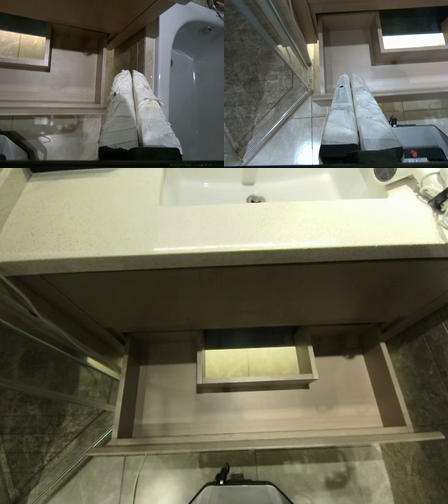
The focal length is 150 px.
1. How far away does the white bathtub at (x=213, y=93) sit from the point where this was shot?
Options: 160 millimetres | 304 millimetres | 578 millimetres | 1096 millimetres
1096 millimetres
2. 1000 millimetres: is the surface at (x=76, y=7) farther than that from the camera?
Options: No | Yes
No
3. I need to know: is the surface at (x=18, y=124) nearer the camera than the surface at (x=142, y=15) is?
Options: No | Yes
No
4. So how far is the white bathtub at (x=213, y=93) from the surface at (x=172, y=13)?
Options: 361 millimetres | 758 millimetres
758 millimetres
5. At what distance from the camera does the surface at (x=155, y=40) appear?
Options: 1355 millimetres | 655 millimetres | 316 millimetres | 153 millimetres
655 millimetres
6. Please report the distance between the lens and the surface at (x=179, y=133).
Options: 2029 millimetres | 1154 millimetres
1154 millimetres
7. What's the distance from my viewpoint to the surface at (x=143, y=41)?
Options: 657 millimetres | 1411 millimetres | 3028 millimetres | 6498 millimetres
657 millimetres
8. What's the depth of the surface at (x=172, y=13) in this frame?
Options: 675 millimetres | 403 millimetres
675 millimetres
